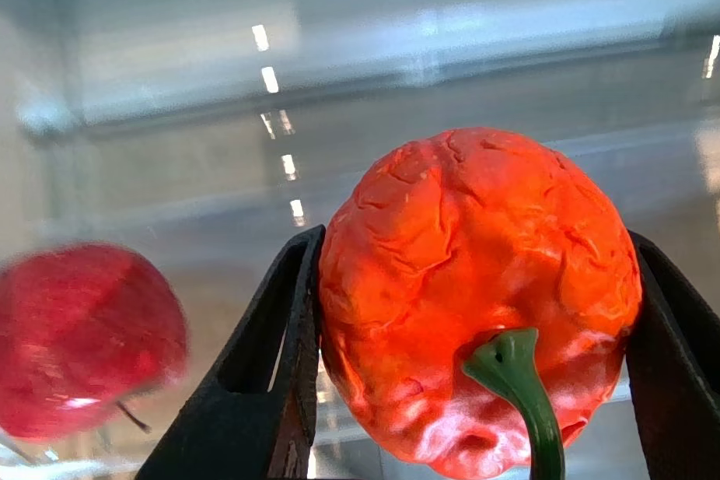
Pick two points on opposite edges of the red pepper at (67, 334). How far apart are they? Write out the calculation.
True size ≈ 7.1 cm
Edges: (23, 258), (112, 413)
Size in the image = sqrt((112 - 23)^2 + (413 - 258)^2) = 179 px
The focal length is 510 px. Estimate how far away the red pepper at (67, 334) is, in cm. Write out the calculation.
Depth = focal length * true size / size in the image = 510 * 7.1 / 179 = 20.2 cm
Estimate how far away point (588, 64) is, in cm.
34.1
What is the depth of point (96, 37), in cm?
29.9
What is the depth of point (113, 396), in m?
0.204
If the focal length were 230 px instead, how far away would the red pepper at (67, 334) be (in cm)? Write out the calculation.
Depth = focal length * true size / size in the image = 230 * 7.1 / 179 = 9.1 cm
